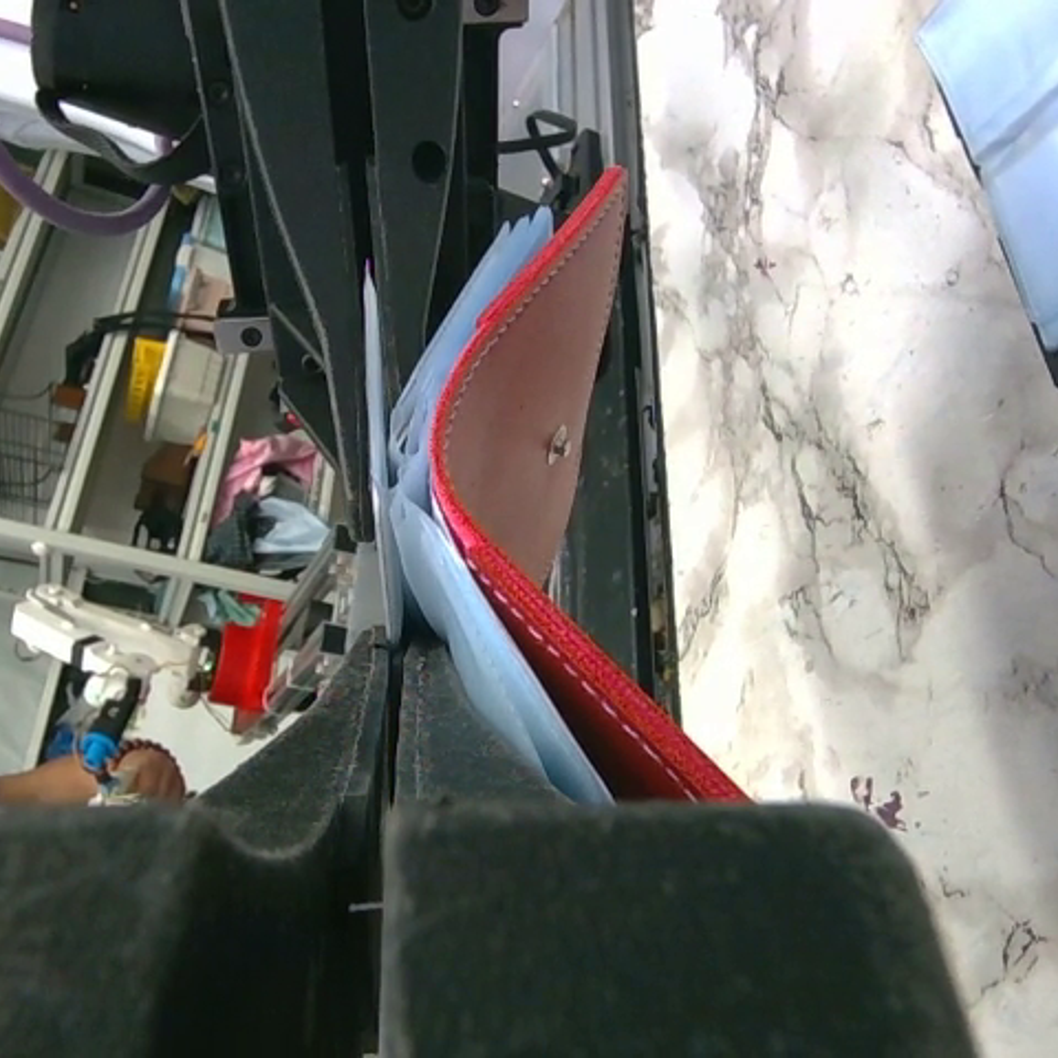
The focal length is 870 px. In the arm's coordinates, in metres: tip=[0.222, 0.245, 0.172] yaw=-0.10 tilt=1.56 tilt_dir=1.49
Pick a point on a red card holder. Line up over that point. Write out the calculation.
Red card holder: at (512, 408)
Spot straight below the gripper: (1054, 788)
Offset right in the image ≈ 0.039 m (as if seen from straight overhead; perspective puts the point's pixel left of the landing spot)
Offset up in the image ≈ 0.022 m
Image right, in the arm's axes = (cos(yaw), sin(yaw)) = (cos(-0.10), sin(-0.10)) = (0.995, -0.100)
Image up, in the arm's axes = (-sin(yaw), cos(yaw)) = (0.100, 0.995)
Move = offset right · image right + offset up · image up = 0.039 · (0.995, -0.100) + 0.022 · (0.100, 0.995) = (0.041, 0.018) m
New position = tip + move = (0.222, 0.245) + (0.041, 0.018) = (0.263, 0.263) m
Distance to move = √(0.041² + 0.018²) = 0.045 m
Lined up already (within 0.02 m)? 0.045 ≥ 0.02, so no
